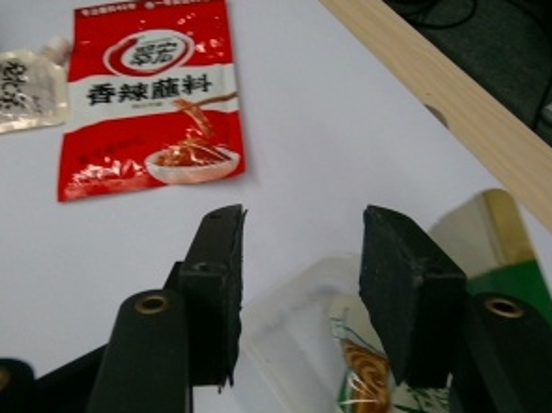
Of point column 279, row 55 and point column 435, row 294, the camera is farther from point column 279, row 55.
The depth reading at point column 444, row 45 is one hundred forty-two centimetres.
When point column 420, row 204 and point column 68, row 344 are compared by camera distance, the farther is point column 420, row 204.
